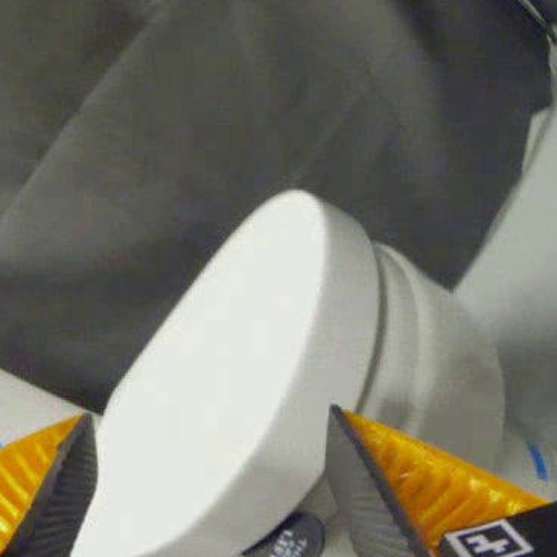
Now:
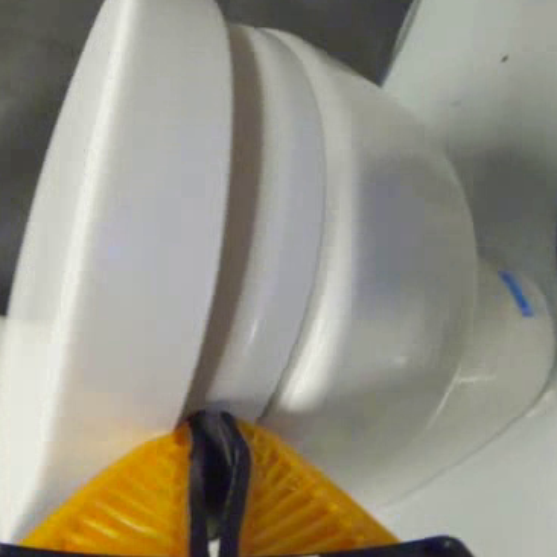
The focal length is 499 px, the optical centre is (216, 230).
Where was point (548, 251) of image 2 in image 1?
out of view
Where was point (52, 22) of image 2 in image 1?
[196, 164]
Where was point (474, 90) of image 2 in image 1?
[545, 284]
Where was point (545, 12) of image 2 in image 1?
out of view
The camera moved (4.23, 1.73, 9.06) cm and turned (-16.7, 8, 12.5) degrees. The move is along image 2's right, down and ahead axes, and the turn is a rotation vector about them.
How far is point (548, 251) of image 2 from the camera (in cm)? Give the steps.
In image 1: out of view, so can't triangulate
Estimated depth ≈ 41.6 cm
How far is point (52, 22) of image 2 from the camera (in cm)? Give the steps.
In image 1: (196, 164)
Lens distortion: too large to triangulate
Estimated depth ≈ 60.8 cm
